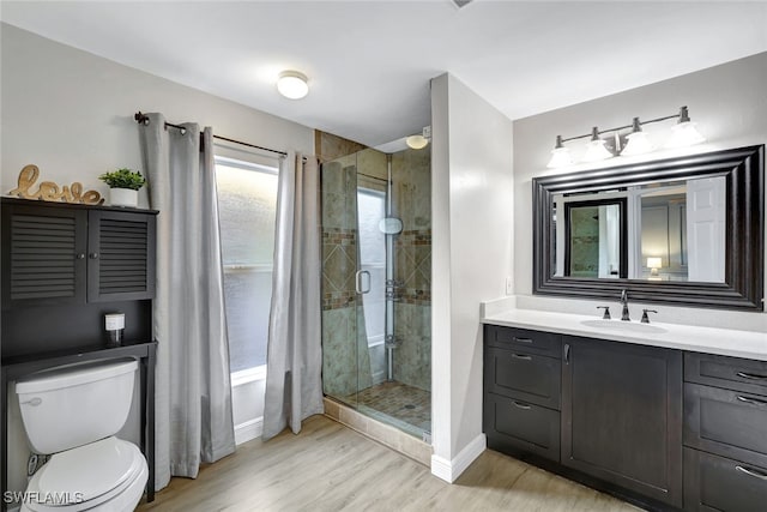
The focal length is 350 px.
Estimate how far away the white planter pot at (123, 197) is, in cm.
183.1
